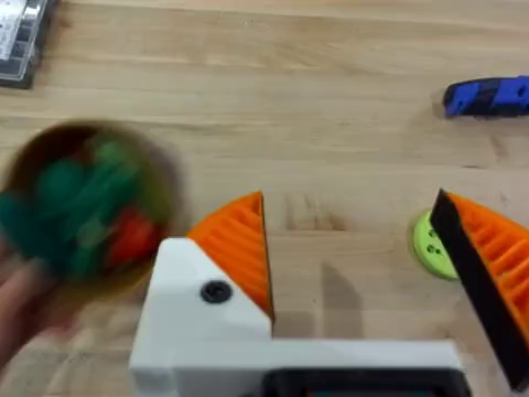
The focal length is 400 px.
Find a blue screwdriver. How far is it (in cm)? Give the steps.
Position in the image: (509, 97)
Endpoints: (522, 76), (524, 113)
Size in the image = sqrt((524 - 522)^2 + (113 - 76)^2) = 37 px
Real size ≈ 4.9 cm
Distance = focal length * real size / size in the image = 400 * 4.9 / 37 = 53.0 cm
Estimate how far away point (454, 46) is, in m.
0.581
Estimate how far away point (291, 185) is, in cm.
53.2
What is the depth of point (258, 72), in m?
0.553
